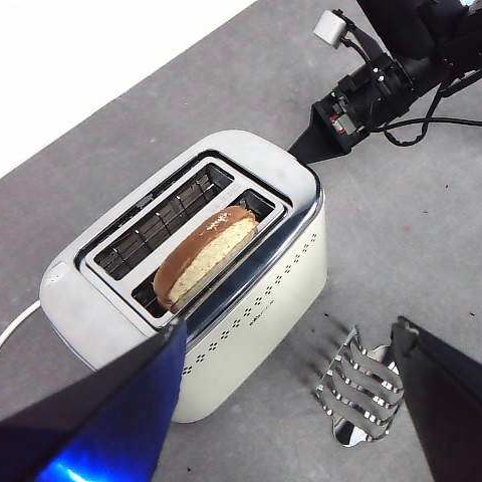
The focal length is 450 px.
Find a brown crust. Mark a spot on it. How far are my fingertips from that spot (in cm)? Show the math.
Where the fingertips would meet: at (290, 333), depth: about 13.3 cm
Brown crust: at (175, 265), depth: about 33.7 cm
Ahead = object depth - fingertip depth = 33.7 - 13.3 = 20.4 cm
Right of the fingertips: about -8.5 cm
Down from the fingertips: about -0.9 cm
Straight-line distance = sqrt(ahead^2 + right^2 + down^2) = sqrt(20.4^2 + (-8.5)^2 + (-0.9)^2) = 22.1 cm
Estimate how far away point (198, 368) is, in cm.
38.2
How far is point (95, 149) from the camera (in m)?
0.717
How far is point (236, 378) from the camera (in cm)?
46.3
